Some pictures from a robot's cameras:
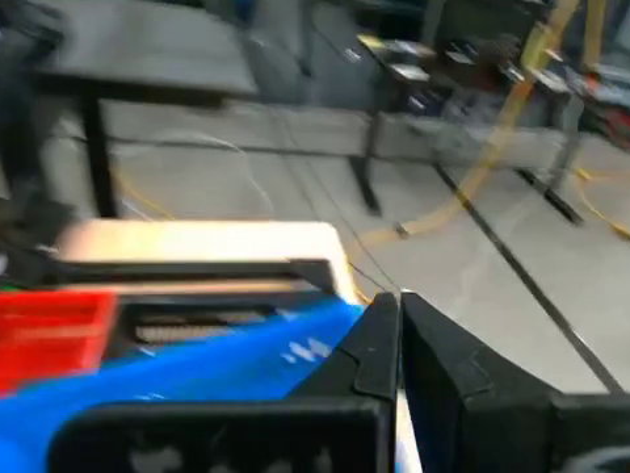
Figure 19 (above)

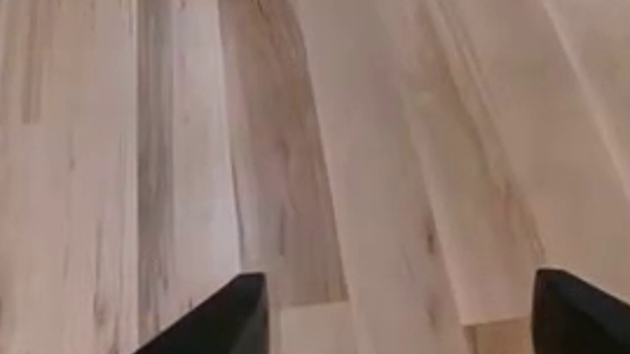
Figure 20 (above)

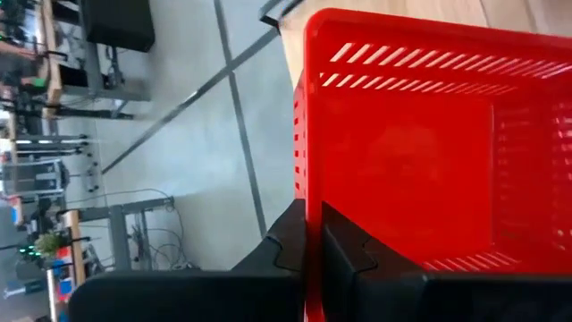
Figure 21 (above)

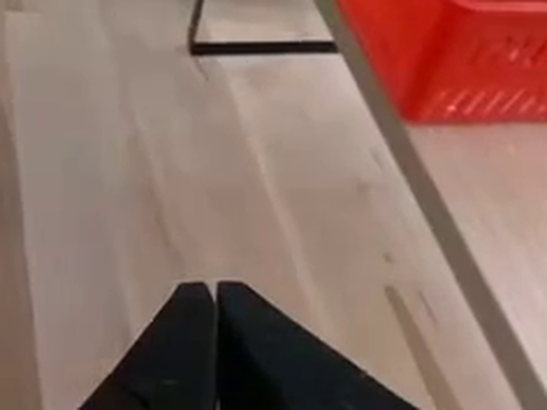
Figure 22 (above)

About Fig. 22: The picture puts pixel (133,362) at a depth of 8 centimeters.
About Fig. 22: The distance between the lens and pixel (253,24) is 53 centimeters.
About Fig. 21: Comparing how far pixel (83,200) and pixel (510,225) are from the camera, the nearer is pixel (510,225).
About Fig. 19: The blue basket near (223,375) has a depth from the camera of 20 centimeters.
